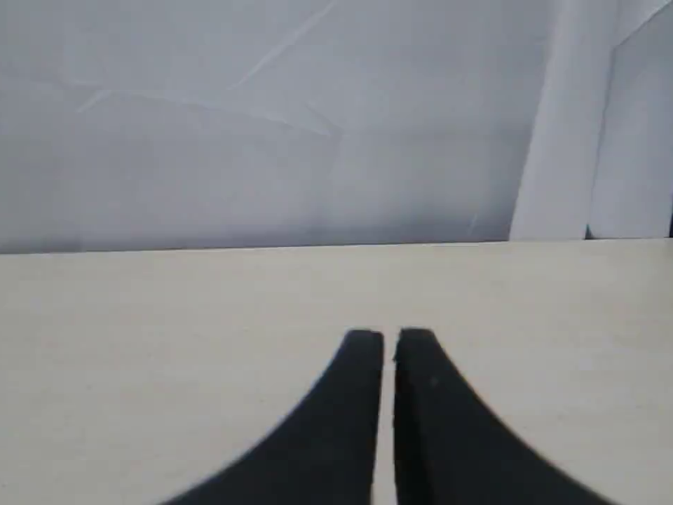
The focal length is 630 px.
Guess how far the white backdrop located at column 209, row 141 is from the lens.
about 711 millimeters
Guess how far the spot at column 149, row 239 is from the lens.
about 764 millimeters
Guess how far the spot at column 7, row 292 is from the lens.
about 652 millimeters
